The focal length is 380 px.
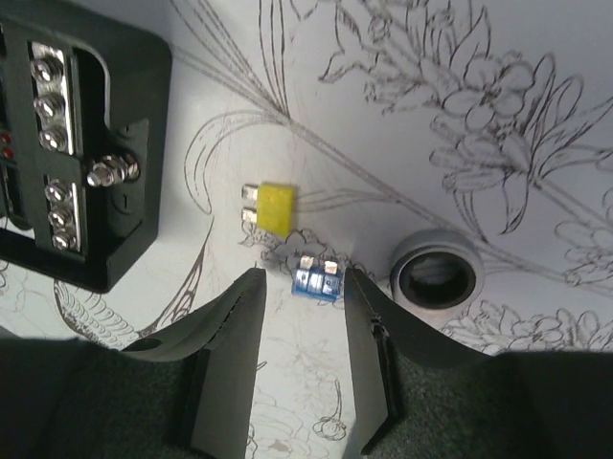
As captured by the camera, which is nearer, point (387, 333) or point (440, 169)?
point (387, 333)

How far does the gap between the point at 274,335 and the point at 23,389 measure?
0.495 ft

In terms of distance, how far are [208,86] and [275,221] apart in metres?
0.052

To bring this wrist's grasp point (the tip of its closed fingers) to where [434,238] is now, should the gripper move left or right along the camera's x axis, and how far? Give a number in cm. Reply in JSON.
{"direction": "right", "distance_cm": 4.8}

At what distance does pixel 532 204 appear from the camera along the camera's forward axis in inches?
4.83

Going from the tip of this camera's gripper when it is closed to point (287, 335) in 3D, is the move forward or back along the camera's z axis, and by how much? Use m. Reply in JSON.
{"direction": "forward", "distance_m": 0.028}

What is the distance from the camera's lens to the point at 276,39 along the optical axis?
0.110 m

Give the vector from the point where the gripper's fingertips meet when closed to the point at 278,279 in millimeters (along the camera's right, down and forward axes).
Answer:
(-8, 2, 10)

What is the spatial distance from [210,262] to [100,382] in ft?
0.410

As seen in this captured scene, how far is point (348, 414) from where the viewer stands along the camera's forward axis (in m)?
0.201

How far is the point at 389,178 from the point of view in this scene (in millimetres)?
127

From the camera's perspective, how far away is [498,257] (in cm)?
13.5

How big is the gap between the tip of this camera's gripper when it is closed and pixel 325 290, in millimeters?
15

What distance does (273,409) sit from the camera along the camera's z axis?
8.33 inches

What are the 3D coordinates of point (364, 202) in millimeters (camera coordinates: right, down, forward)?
(19, -10, 133)

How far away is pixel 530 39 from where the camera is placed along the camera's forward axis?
0.099 m

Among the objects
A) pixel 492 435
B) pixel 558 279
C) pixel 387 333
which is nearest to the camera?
pixel 492 435

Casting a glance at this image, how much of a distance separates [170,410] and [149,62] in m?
0.095

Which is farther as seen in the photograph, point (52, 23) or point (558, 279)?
point (558, 279)

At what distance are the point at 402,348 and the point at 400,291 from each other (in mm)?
69

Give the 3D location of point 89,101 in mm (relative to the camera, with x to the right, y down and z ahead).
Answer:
(-64, -38, 108)

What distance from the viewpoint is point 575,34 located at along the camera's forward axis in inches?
3.82

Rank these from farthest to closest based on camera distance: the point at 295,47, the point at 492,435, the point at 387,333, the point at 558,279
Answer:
the point at 558,279 → the point at 295,47 → the point at 387,333 → the point at 492,435

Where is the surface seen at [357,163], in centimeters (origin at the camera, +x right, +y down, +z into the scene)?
(1.6, -2.3, 12.6)

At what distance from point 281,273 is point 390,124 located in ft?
0.245

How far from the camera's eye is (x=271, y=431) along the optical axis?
0.224m

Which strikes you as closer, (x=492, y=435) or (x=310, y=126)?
(x=492, y=435)
